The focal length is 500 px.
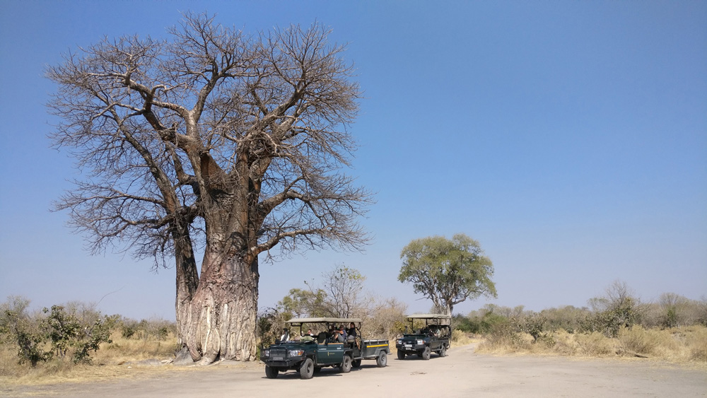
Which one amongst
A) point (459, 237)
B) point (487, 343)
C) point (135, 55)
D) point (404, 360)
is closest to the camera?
point (135, 55)

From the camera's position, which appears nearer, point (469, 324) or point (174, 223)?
point (174, 223)

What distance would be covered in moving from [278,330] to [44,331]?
1037cm

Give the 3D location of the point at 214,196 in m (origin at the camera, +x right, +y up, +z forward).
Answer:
(-5.34, 0.11, 19.36)

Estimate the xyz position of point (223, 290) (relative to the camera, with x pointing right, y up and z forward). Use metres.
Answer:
(-4.80, -3.38, 18.53)

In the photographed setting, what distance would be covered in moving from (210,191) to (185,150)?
6.42ft

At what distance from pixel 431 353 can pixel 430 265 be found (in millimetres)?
21068

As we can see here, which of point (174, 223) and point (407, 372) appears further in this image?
point (174, 223)

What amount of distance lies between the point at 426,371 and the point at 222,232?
8.97 metres

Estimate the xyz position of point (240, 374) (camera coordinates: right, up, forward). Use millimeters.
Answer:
(-3454, -5337, 15320)

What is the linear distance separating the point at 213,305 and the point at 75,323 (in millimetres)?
4409

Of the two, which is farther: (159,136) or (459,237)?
(459,237)

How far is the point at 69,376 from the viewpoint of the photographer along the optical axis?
46.4ft

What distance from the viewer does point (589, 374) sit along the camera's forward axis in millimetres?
13703

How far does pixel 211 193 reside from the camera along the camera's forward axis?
19.3 meters

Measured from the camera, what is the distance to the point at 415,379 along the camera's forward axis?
13.7 meters

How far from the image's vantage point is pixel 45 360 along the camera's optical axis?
15.4 meters

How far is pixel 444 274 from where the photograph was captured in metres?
46.1

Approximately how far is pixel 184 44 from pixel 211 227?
7273 mm

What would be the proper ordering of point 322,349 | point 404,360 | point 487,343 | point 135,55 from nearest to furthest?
1. point 322,349
2. point 135,55
3. point 404,360
4. point 487,343

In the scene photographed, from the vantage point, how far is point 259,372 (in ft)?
52.6

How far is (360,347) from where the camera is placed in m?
17.4

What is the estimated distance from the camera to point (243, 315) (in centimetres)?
1883
